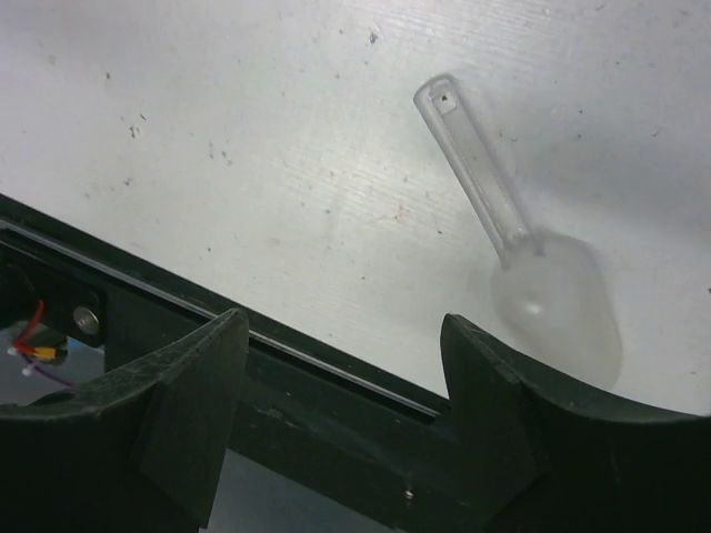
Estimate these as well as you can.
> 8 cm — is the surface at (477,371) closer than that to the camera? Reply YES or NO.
NO
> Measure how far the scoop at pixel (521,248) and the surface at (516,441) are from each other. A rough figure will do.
About 21 cm apart.
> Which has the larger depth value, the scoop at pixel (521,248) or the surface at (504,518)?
I'd go with the scoop at pixel (521,248).
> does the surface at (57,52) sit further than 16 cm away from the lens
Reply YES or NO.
YES
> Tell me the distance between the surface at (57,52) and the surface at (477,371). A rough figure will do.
~39 cm
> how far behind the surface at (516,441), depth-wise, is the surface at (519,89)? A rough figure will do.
My estimate is 16 cm.
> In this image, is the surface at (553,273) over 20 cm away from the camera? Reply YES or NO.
YES
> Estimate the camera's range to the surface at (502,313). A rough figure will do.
30 cm or so.
